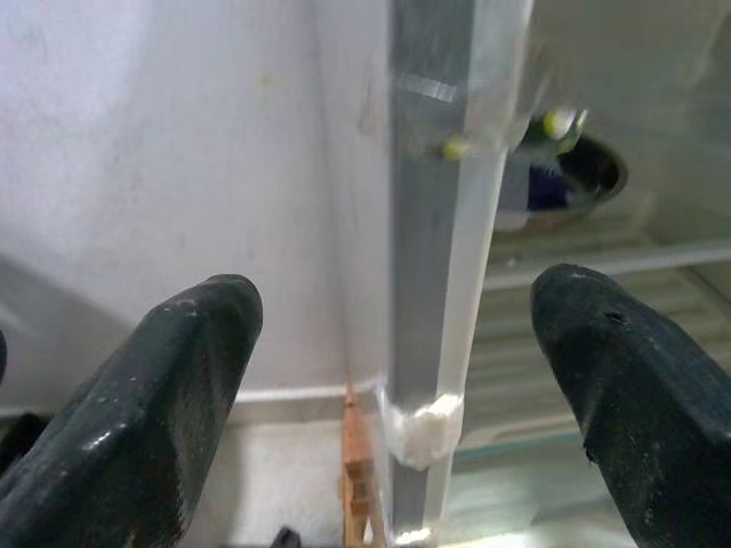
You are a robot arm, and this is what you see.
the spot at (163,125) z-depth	21.8 inches
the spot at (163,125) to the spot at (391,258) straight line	20.4 inches
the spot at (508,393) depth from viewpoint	15.2 inches
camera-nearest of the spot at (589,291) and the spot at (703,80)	the spot at (589,291)
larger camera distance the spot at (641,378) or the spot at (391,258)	the spot at (391,258)
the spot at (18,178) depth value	23.0 inches
